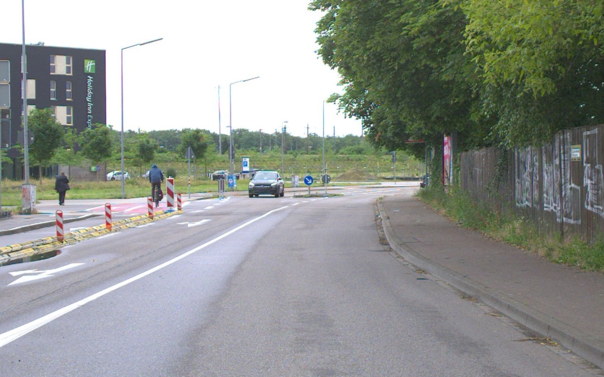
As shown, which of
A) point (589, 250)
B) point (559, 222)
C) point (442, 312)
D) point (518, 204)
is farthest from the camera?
point (518, 204)

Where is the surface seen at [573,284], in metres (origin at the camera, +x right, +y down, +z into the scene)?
(3.45, 1.21, 18.27)

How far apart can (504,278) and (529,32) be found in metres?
7.11

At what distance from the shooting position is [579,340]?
41.4 ft

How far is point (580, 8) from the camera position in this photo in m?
11.6

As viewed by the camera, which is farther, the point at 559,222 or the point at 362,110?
the point at 362,110

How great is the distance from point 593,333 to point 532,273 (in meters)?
7.02

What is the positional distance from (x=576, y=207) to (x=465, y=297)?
6.13m

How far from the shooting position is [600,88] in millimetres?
27955

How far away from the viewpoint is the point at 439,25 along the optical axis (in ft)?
64.8

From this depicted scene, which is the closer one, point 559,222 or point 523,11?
point 523,11

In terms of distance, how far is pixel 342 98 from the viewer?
64.0 metres

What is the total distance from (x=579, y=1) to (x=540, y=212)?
17.8 m

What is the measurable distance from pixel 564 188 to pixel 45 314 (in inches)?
474

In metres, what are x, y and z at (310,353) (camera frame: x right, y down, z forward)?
(0.07, 1.44, 12.59)

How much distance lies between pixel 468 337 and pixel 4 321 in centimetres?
483

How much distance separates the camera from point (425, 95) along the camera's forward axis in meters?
30.7

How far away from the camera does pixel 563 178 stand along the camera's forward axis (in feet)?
83.2

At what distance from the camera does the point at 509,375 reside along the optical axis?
11369 millimetres

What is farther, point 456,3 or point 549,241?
point 549,241

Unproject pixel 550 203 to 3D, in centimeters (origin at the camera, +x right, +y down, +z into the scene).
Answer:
(472, 28, 2730)

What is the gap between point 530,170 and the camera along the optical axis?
3061cm

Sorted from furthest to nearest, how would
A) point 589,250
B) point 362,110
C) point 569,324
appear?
1. point 362,110
2. point 589,250
3. point 569,324
